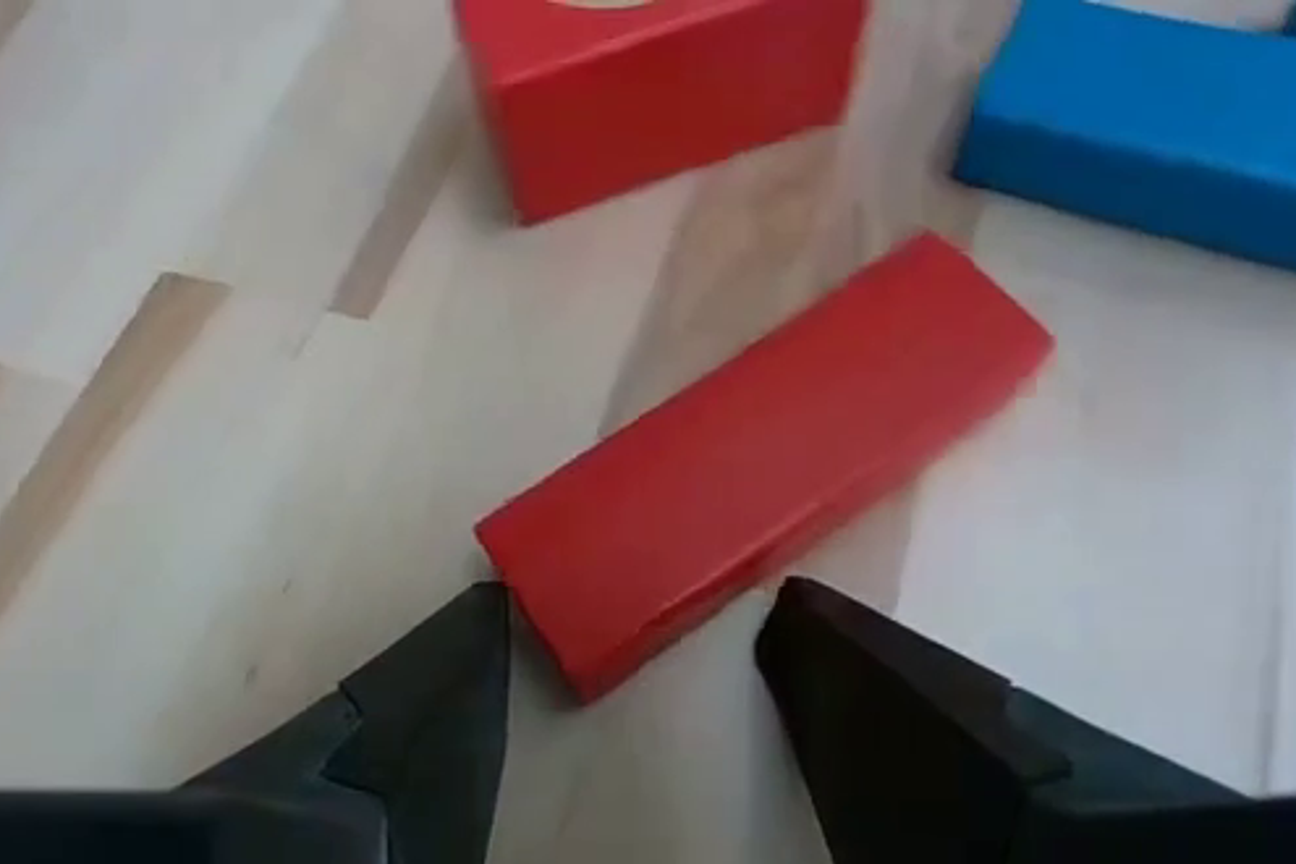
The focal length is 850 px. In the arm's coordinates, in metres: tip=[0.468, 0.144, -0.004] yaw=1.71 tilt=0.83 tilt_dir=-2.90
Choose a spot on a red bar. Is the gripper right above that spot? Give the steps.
Red bar: at (765, 456)
Spot straight below the gripper: (651, 621)
Gap right in the picture ~ 0.014 m
Gap up in the picture ~ 0.014 m
Picture right, in the arm's axes = (cos(yaw), sin(yaw)) = (cos(1.71), sin(1.71)) = (-0.139, 0.990)
Picture up, in the arm's axes = (-sin(yaw), cos(yaw)) = (-0.990, -0.139)
Move = gap right * picture right + gap up * picture up = 0.014 * (-0.139, 0.990) + 0.014 * (-0.990, -0.139) = (-0.016, 0.012) m
Goal = tip + move = (0.468, 0.144) + (-0.016, 0.012) = (0.452, 0.156) m
Length of the move = sqrt((-0.016)**2 + 0.012**2) = 0.02000 m
Lined up (within 0.02 m)? 0.02000 >= 0.02, so no
